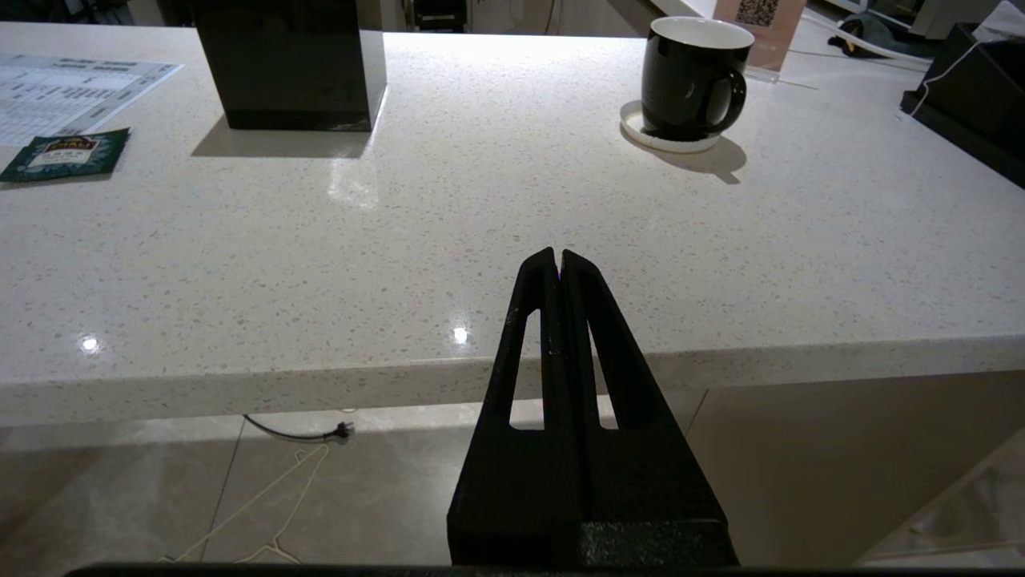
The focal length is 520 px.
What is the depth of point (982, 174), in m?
0.485
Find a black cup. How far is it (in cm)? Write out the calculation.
Position in the image: (695, 54)
Edge pixels: (643, 72), (746, 88)
Size in pixels = sqrt((746 - 643)^2 + (88 - 72)^2) = 104 px
Physical size: about 9.1 cm
Distance from the camera = focal length * physical size / size in pixels = 520 * 9.1 / 104 = 45.5 cm
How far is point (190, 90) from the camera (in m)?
0.537
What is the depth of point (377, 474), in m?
1.138
